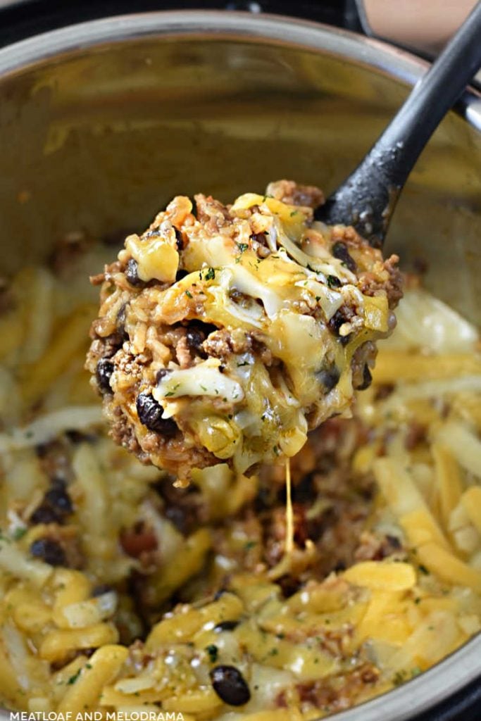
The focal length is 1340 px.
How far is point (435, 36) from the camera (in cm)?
44.6
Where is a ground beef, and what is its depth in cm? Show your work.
Pixel: (296, 193)
Edges: (267, 187), (324, 200)
Span in the image = √((324 - 267)² + (200 - 187)²) = 58 px
Physical span ≈ 1.7 cm
Depth = focal length × physical span / span in the image = 1340 × 1.7 / 58 = 39.3 cm
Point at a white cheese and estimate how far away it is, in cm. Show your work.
Pixel: (198, 384)
Edges: (158, 384), (239, 384)
Span in the image = 239 - 158 = 81 px
Physical span ≈ 2.1 cm
Depth = focal length × physical span / span in the image = 1340 × 2.1 / 81 = 34.7 cm
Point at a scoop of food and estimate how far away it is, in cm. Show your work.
Pixel: (236, 329)
Edges: (107, 414), (366, 243)
Span in the image = √((366 - 107)² + (414 - 243)²) = 310 px
Physical span ≈ 8.3 cm
Depth = focal length × physical span / span in the image = 1340 × 8.3 / 310 = 35.9 cm
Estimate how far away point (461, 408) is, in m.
0.466
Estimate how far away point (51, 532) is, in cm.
44.2
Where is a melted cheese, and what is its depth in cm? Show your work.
Pixel: (289, 511)
Edges: (288, 458), (290, 553)
Span in the image = √((290 - 288)² + (553 - 458)²) = 95 px
Physical span ≈ 3.2 cm
Depth = focal length × physical span / span in the image = 1340 × 3.2 / 95 = 45.1 cm
